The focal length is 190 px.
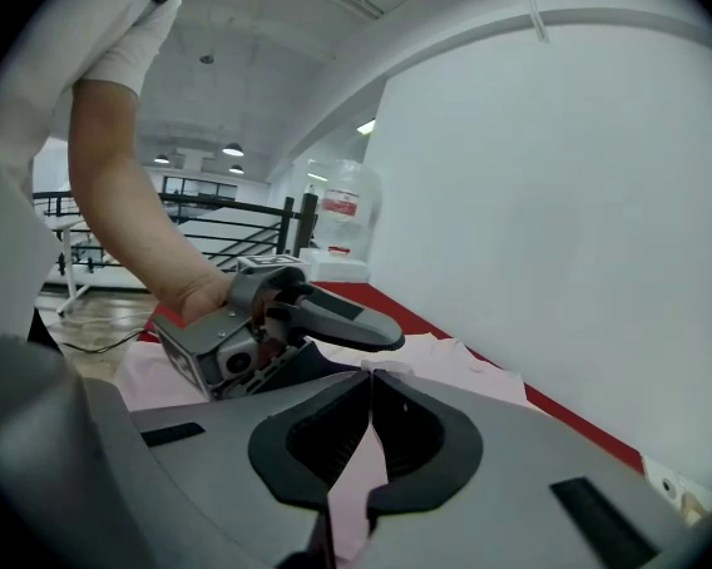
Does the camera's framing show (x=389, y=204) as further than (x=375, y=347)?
Yes

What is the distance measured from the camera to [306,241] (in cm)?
225.7

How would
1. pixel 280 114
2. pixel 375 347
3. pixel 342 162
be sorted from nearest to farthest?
1. pixel 375 347
2. pixel 342 162
3. pixel 280 114

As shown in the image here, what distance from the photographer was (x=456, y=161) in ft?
1.866

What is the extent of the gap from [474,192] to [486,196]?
4.8 centimetres

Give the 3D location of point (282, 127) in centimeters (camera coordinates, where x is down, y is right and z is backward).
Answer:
(-335.3, -163.9, -324.6)

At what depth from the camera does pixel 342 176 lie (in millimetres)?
788

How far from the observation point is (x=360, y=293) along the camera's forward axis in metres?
0.785

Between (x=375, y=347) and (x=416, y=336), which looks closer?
(x=375, y=347)

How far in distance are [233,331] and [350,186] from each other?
82.3 cm

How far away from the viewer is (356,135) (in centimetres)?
335.9

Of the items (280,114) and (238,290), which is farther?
(280,114)

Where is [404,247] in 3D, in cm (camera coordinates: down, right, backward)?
(-15.9, 20.7, -78.6)

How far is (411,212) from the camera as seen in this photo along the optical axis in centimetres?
75.5

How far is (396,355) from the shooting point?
16.05 inches

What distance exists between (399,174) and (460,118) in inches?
14.75

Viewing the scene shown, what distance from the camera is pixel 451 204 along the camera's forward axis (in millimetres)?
598

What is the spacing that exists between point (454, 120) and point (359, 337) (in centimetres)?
91.0

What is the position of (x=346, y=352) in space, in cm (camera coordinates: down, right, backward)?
(14.2, -2.0, -38.2)

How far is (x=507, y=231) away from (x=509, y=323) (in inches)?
10.65

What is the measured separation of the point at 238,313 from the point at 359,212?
2.620ft

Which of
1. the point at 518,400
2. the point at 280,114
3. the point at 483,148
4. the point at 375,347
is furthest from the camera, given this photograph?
the point at 280,114

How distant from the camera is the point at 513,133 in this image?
1.261 feet
